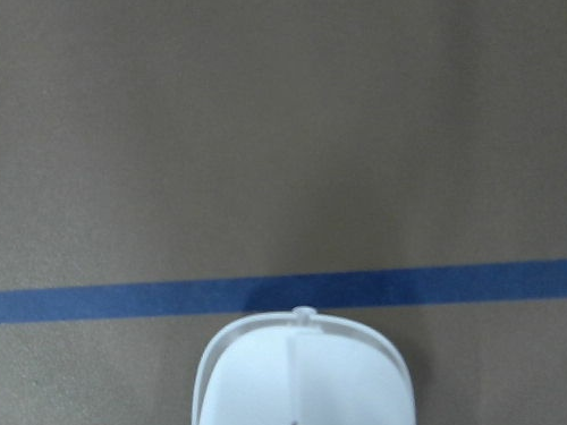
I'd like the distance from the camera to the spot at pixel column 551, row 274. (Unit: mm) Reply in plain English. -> The spot at pixel column 551, row 274 has a depth from the camera of 148 mm.
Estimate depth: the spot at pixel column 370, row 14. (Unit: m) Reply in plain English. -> The spot at pixel column 370, row 14 appears at a camera distance of 0.139 m.
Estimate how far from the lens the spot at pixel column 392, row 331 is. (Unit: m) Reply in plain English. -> In camera coordinates, the spot at pixel column 392, row 331 has a depth of 0.159 m.
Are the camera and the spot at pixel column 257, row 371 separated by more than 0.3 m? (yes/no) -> no
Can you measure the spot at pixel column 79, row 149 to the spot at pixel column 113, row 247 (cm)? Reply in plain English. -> Between the spot at pixel column 79, row 149 and the spot at pixel column 113, row 247, the distance is 3.1 cm.
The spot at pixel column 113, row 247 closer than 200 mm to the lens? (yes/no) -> yes
